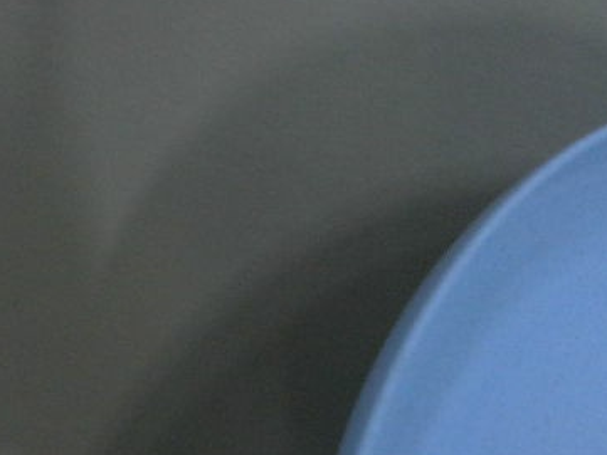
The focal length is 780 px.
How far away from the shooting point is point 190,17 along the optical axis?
171 mm

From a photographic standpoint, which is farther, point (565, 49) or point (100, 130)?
point (565, 49)

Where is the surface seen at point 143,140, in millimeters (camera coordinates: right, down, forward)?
(-35, -19, 169)

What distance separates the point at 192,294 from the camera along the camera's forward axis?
176 millimetres

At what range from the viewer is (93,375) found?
0.553ft

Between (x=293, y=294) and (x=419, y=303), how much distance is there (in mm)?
35

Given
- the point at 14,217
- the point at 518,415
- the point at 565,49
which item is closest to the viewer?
the point at 14,217

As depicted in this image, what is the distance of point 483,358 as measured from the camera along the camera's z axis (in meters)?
0.18

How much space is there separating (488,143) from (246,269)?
72 mm

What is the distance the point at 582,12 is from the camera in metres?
0.21

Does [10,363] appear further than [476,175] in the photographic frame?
No

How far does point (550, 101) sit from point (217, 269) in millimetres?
100

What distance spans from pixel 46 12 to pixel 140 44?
2.0 cm

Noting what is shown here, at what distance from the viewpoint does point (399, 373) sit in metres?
0.16

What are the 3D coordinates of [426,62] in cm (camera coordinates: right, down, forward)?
(3.0, -4.0, 19.5)

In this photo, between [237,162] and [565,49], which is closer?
[237,162]

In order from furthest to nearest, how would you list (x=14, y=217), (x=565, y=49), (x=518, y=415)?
(x=565, y=49) → (x=518, y=415) → (x=14, y=217)

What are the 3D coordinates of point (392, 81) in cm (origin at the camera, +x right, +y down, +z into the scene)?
(2.1, -3.5, 19.2)

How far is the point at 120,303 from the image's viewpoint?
17.0 centimetres

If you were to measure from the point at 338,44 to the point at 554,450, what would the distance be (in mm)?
111

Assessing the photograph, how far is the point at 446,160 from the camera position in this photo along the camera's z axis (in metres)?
0.20

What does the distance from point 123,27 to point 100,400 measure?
8.1cm

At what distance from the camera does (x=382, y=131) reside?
0.630 ft
